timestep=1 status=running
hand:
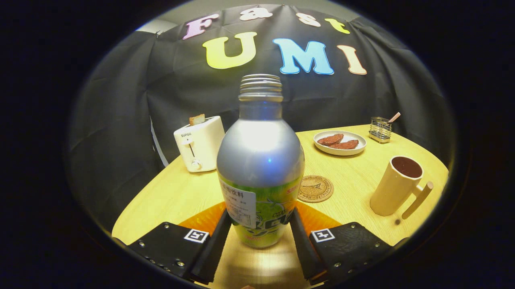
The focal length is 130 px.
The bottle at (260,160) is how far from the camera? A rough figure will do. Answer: 7 cm
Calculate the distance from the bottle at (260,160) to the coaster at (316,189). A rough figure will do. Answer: 20 cm
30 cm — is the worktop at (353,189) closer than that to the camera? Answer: yes
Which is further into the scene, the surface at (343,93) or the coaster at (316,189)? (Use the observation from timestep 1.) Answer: the surface at (343,93)
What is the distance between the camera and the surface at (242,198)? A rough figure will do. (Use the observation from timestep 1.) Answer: 8 cm
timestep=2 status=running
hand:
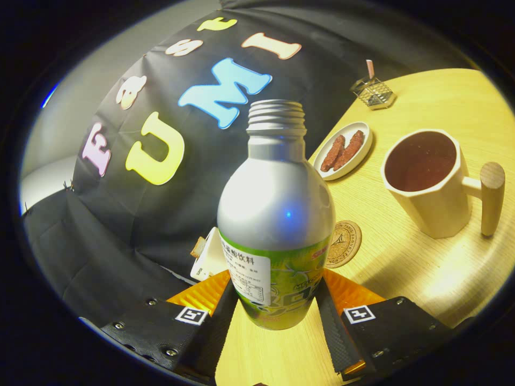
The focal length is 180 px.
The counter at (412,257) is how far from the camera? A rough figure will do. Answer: 13 cm
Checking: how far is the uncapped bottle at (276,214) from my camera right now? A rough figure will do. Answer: 7 cm
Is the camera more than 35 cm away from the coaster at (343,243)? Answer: no
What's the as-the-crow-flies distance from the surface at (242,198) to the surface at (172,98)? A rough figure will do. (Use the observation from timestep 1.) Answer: 76 cm
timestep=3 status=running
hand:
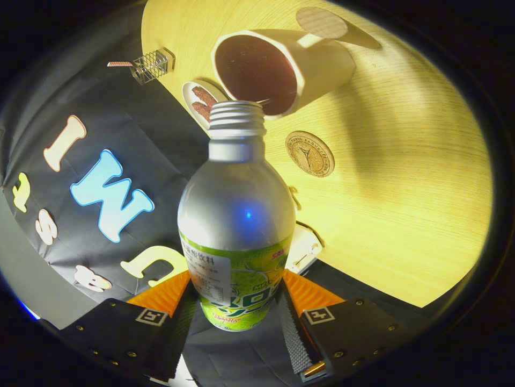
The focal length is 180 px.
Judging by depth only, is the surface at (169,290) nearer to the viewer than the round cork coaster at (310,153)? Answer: yes
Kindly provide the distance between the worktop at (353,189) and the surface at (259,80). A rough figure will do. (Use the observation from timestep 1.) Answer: 27 cm
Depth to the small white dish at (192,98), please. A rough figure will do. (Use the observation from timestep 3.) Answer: 37 cm
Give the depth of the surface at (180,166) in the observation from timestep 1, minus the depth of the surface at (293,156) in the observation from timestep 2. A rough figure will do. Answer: 32 cm
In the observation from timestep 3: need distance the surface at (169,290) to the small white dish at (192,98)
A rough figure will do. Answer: 46 cm
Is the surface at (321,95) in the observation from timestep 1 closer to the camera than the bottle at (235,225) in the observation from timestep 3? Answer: no
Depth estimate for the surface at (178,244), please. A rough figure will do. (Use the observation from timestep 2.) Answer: 73 cm
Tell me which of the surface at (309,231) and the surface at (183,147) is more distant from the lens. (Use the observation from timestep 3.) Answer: the surface at (183,147)
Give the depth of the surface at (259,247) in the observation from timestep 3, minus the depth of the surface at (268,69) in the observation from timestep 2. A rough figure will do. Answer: -51 cm
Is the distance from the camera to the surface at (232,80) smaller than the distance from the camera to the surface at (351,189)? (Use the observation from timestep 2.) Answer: no
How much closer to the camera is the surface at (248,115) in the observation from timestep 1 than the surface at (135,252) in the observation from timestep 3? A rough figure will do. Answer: 51 cm
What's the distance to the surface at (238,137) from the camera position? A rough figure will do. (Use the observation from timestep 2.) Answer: 66 cm
